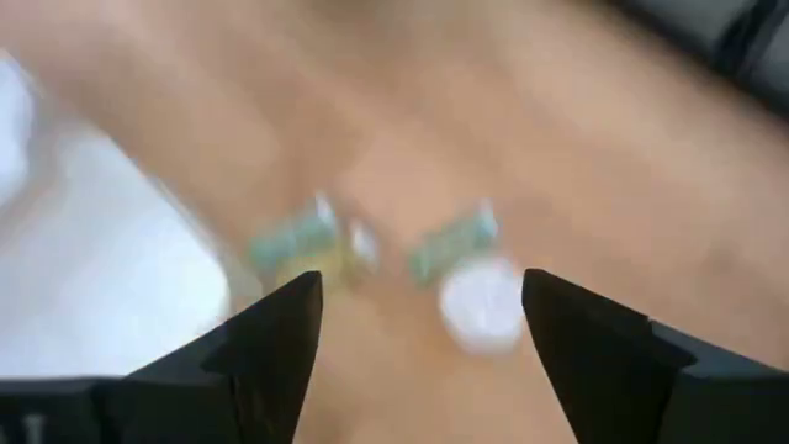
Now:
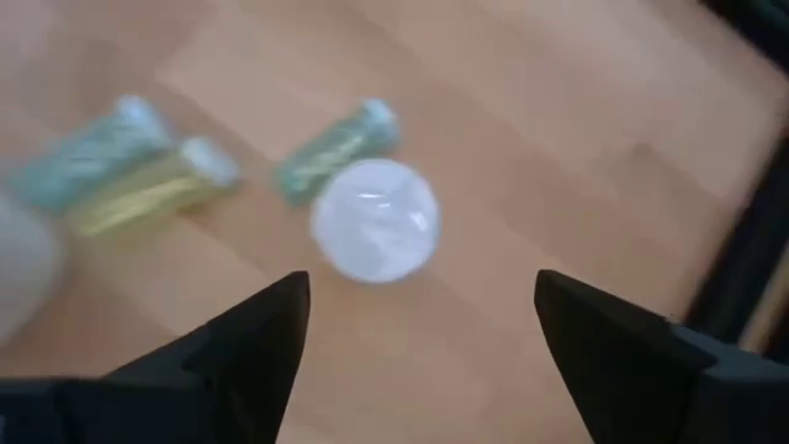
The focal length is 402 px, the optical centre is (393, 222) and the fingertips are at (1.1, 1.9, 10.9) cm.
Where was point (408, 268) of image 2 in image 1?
[508, 341]
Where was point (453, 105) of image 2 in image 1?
[546, 210]
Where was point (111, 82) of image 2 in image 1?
[304, 184]
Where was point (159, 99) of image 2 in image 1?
[333, 197]
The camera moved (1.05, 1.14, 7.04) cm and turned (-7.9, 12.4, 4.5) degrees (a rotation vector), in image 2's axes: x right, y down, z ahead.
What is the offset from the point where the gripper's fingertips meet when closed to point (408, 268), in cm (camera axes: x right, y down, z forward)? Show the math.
Same point in image 1: (508, 341)
Lens distortion: small, but the parallax is too slight for a reliable depth
Depth by eye ~ 14.4 cm
Right of the camera = (x - centre x) * depth / focal length = (408 - 393) * 14.4 / 402 = 0.5 cm
Down from the camera = (y - centre y) * depth / focal length = (268 - 222) * 14.4 / 402 = 1.6 cm
From the fingertips = (right, down, depth) - fingertips = (0.5, 1.6, 14.4) - (1.1, 1.9, 10.9) = (-0.6, -0.3, 3.5) cm
Between the fingers? no
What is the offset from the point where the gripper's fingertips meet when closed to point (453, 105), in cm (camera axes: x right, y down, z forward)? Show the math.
Same point in image 1: (546, 210)
Lens distortion: small
Without the rotation = (546, 210) rotated by (7.9, -12.4, -4.5) degrees = (451, 148)
Shift in y = 148 - 105 = 43 px
Pixels from centre = 148 - 222 = -74 px
Depth = (focal length * move down - pixels from centre * move ahead) / shift = (402 * 1.14 - (-74) * 7.04) / 43 = (458.28 - (-520.96)) / 43 = 979.24 / 43 = 22.8 cm
Right of the camera = (x - centre x) * depth / focal length = (453 - 393) * 22.8 / 402 = 3.4 cm
Down from the camera = (y - centre y) * depth / focal length = (105 - 222) * 22.8 / 402 = -6.6 cm
From the fingertips = (right, down, depth) - fingertips = (3.4, -6.6, 22.8) - (1.1, 1.9, 10.9) = (2.3, -8.5, 11.9) cm
Between the fingers? no
